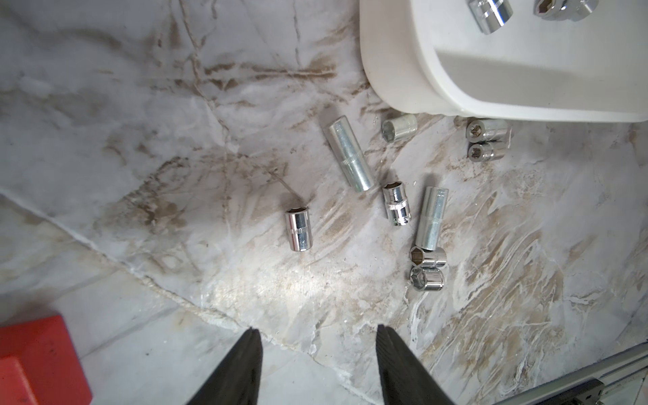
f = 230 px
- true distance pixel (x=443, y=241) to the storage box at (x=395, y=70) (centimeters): 15
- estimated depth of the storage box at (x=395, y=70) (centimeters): 12
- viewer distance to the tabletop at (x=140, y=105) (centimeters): 12
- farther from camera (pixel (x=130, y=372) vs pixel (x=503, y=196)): pixel (x=503, y=196)
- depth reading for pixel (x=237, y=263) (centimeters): 15
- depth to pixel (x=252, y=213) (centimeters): 15
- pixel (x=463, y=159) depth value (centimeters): 20
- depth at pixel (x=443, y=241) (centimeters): 21
